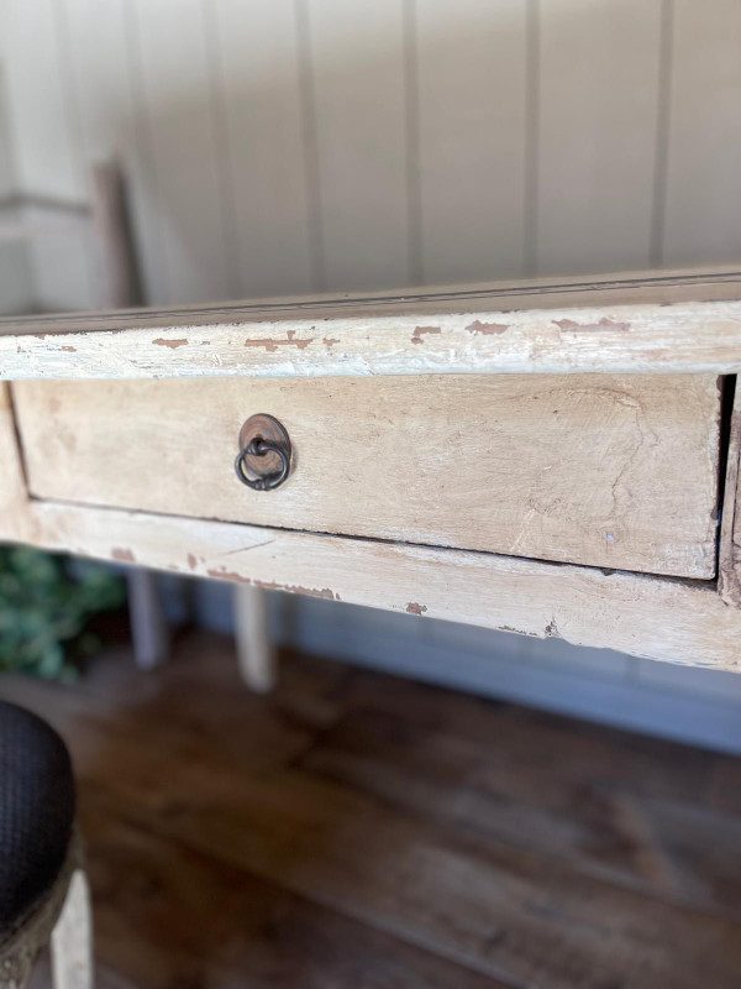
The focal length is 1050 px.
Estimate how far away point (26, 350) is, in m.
0.775
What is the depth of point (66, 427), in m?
0.863
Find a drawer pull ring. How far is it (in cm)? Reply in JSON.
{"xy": [263, 446], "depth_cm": 76.1}
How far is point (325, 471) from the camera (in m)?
0.755
